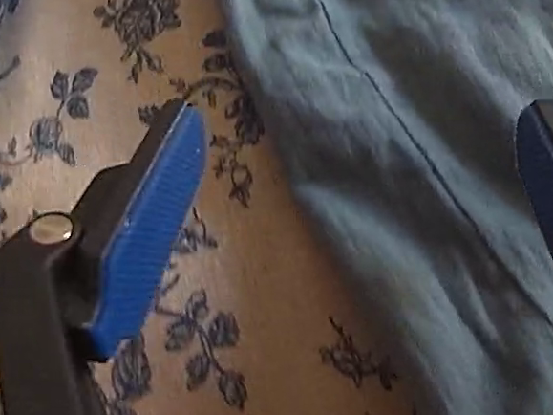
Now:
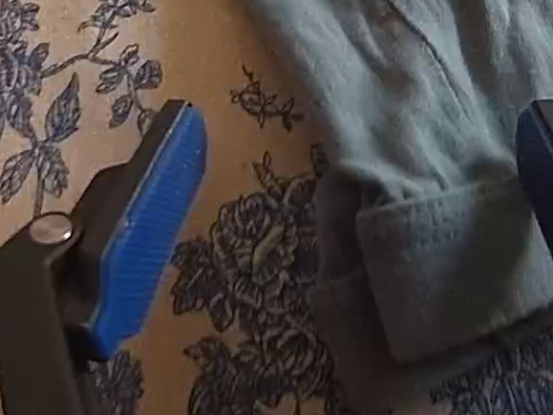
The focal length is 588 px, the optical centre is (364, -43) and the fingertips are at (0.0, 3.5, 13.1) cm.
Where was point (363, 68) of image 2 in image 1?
[479, 350]
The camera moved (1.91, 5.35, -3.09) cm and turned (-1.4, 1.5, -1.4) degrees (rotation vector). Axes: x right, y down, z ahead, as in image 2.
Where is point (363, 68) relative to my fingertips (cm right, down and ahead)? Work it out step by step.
Same point in image 1: (479, 350)
Lens distortion: too large to triangulate
Estimated depth ≈ 13.2 cm
Right of the camera = (x - centre x) × depth / focal length = (363 - 364) × 13.2 / 588 = 0.0 cm
Down from the camera = (y - centre y) × depth / focal length = (68 - (-43)) × 13.2 / 588 = 2.5 cm
Offset = (right, down, depth) - fingertips = (0.0, 2.5, 13.2) - (0.0, 3.5, 13.1) = (0.0, -1.0, 0.1) cm
Would the fingertips close on that exact spot? yes
